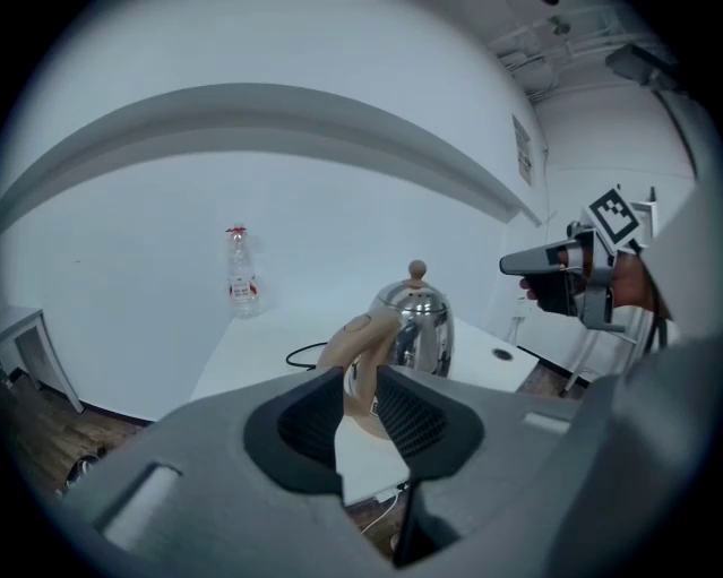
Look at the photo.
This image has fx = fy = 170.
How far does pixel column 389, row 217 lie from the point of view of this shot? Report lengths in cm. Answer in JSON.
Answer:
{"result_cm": 68.1}
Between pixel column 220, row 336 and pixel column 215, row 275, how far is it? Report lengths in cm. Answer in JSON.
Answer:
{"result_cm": 23.2}
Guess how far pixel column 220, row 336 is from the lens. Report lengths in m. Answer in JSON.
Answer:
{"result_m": 0.521}
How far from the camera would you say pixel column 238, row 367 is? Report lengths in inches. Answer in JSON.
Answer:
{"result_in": 11.4}
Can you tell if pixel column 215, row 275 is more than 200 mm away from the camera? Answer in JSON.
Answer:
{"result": true}
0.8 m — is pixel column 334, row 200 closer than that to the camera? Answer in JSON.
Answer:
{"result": true}
